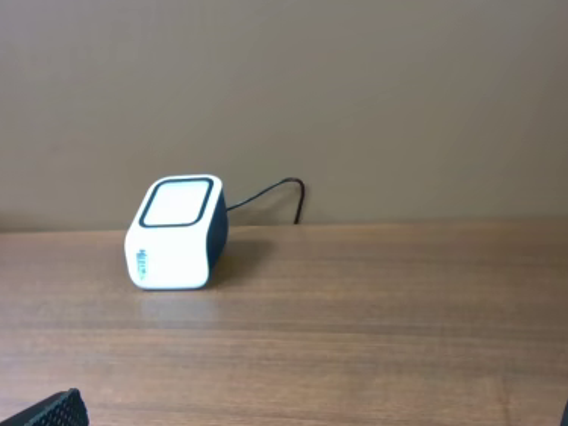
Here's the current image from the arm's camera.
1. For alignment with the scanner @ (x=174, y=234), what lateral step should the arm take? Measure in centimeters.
left: 15.5 cm
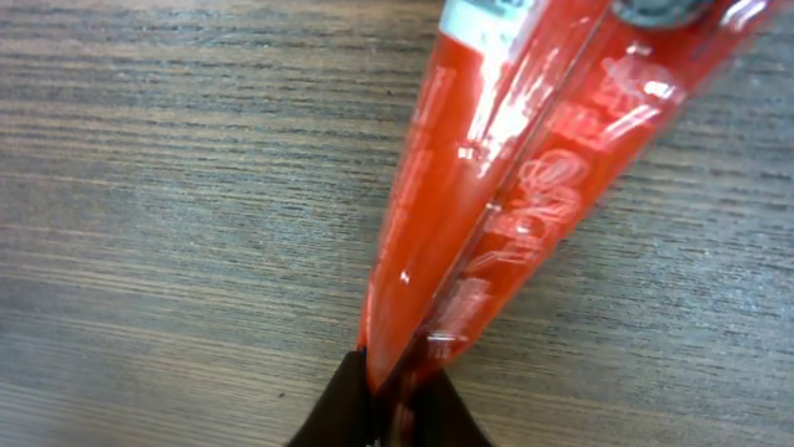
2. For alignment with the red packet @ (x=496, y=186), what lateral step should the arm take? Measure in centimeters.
right: 1.7 cm
